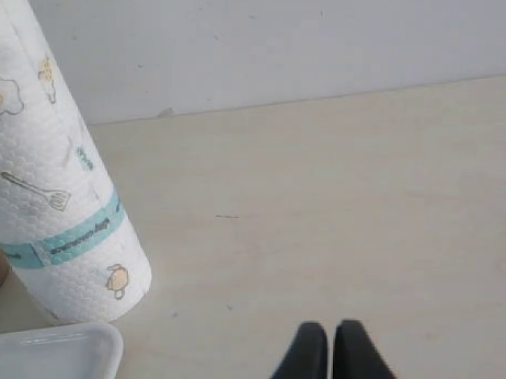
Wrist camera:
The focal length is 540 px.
Operator: As the gripper's camera sees it, which way, up or down, to aim at the white tray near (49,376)?
Robot: Down.
Operator: Can you see if the white tray is left of the fingertips?
Robot: Yes.
Operator: How far ahead along the tool axis is the white tray from the TCP? Measure in mm.
Robot: 203 millimeters.
Operator: Would the gripper have to move left or right to meet the paper towel roll?
Robot: Left.
Operator: Please estimate how far the paper towel roll lies ahead of the gripper tips along its pointing axis. Measure in mm.
Robot: 219 millimeters.
